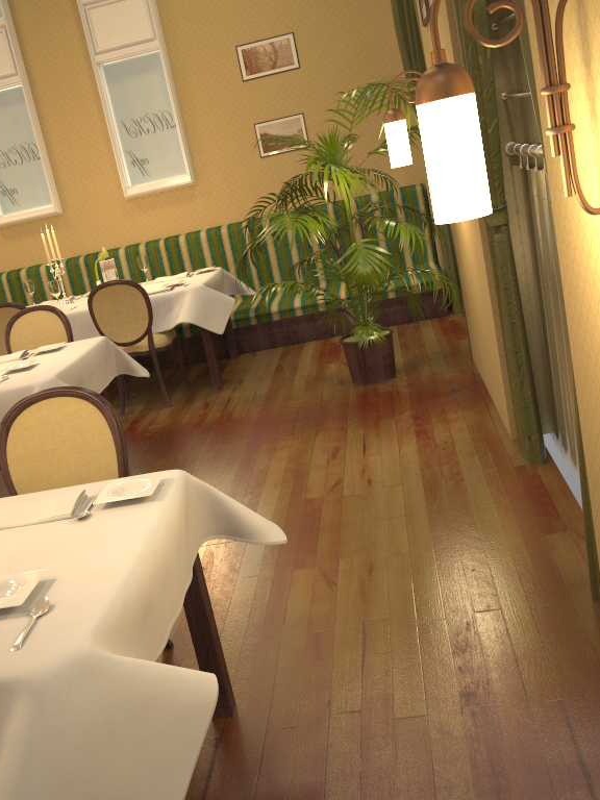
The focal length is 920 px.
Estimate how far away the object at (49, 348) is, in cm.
513.4
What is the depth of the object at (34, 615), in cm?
179.2
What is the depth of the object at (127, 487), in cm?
241.8
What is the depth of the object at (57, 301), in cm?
752.2
